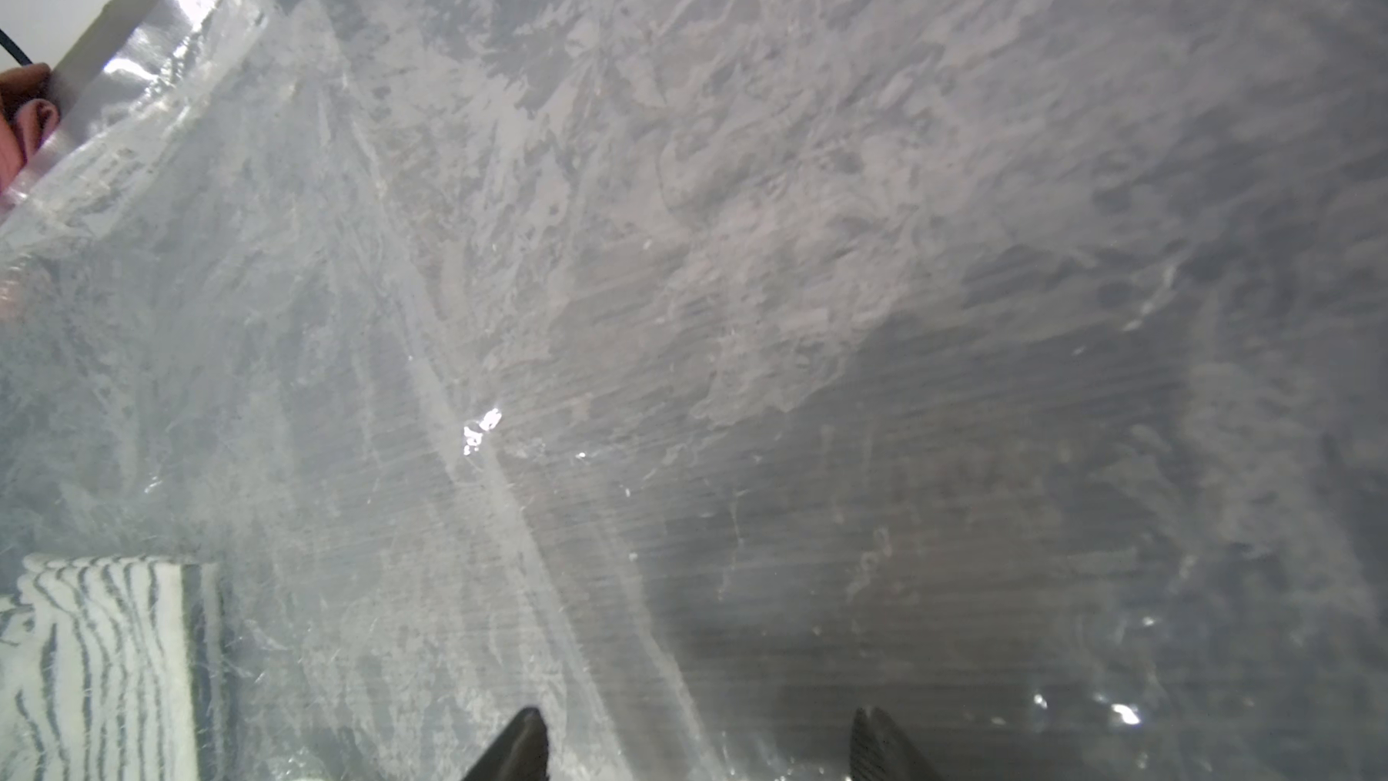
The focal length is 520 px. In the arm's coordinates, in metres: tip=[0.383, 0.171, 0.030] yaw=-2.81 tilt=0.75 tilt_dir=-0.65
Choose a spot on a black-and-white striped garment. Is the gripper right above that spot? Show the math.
Black-and-white striped garment: at (108, 627)
Where the gripper would land: (745, 709)
Gap right in the picture ≈ -0.301 m
Gap up in the picture ≈ -0.012 m, after correcting for the viewing angle (in raw pixels, the point is above the landing spot)
Picture right, in the arm's axes = (cos(yaw), sin(yaw)) = (cos(-2.81), sin(-2.81)) = (-0.946, -0.326)
Picture up, in the arm's axes = (-sin(yaw), cos(yaw)) = (0.326, -0.946)
Move = gap right · picture right + gap up · picture up = -0.301 · (-0.946, -0.326) + (-0.012) · (0.326, -0.946) = (0.281, 0.109) m
Goal = tip + move = (0.383, 0.171) + (0.281, 0.109) = (0.664, 0.280) m
Length of the move = √(0.281² + 0.109²) = 0.301 m
Lined up (within 0.02 m)? 0.301 ≥ 0.02, so no
